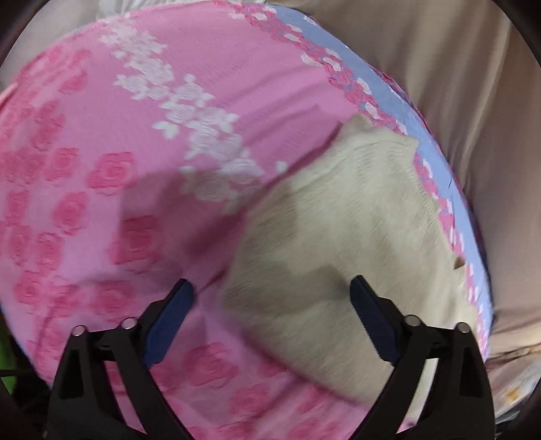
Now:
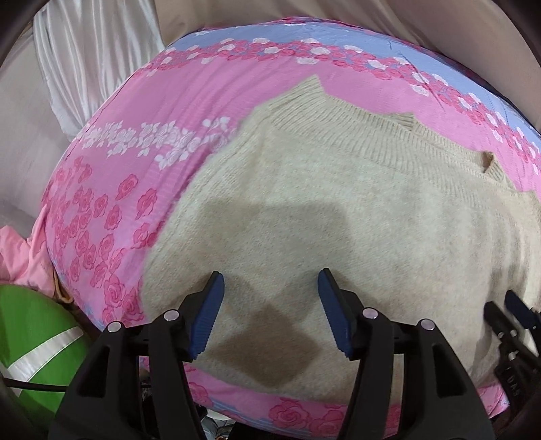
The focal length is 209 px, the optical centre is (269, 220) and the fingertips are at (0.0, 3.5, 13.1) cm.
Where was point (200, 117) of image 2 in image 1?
[276, 150]
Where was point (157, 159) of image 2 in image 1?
[183, 168]
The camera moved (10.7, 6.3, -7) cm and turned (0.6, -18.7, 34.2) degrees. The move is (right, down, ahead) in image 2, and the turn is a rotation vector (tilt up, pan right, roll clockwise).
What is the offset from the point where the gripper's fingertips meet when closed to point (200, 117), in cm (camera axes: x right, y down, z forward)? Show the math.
In image 1: (276, 150)
Lens distortion: too large to triangulate
Depth by eye ≈ 22.7 cm
Right of the camera ≈ -8.7 cm
Down from the camera ≈ -12.8 cm
From the fingertips = (right, down, depth) - fingertips = (-8.7, -12.8, 22.7) - (0.0, 3.5, 13.1) = (-8.7, -16.3, 9.6) cm
Would closing now pinch that exact spot? no
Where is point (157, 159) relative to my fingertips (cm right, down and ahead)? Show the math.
In image 1: (183, 168)
Lens distortion: too large to triangulate
Depth by eye ≈ 21.1 cm
Right of the camera ≈ -13.1 cm
Down from the camera ≈ -7.1 cm
From the fingertips = (right, down, depth) - fingertips = (-13.1, -7.1, 21.1) - (0.0, 3.5, 13.1) = (-13.1, -10.6, 8.0) cm
Would closing now pinch that exact spot? no
